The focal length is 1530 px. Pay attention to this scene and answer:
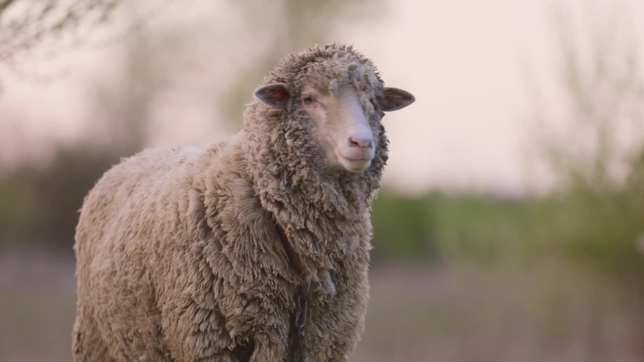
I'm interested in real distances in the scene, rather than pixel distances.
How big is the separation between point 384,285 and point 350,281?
107 ft

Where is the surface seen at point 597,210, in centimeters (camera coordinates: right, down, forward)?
(457, 49, 2531)

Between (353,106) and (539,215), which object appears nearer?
(353,106)

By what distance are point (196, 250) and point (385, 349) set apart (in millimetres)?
21255

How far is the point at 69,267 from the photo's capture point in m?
39.1

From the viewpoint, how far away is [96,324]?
29.5 feet

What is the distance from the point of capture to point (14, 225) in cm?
3812

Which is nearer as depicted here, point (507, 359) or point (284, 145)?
point (284, 145)

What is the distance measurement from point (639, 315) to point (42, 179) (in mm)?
16711

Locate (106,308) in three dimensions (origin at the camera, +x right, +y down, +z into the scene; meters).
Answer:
(-1.19, 0.71, 8.44)

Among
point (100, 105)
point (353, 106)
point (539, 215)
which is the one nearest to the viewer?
point (353, 106)

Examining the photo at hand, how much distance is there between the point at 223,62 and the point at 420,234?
7384 mm

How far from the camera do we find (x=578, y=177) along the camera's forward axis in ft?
81.3

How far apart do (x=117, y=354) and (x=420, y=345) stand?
71.2 ft

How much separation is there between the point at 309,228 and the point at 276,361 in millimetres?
642

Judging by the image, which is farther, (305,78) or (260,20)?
(260,20)

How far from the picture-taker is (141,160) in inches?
383

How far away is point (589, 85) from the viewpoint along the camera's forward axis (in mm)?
24391

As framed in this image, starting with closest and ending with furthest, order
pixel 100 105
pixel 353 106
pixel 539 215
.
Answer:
pixel 353 106 → pixel 539 215 → pixel 100 105

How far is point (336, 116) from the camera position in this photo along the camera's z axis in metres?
6.91

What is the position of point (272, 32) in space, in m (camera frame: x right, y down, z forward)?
(-1.37, -4.12, 42.41)

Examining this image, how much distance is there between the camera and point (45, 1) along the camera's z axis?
895cm

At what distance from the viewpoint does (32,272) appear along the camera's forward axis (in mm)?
38437
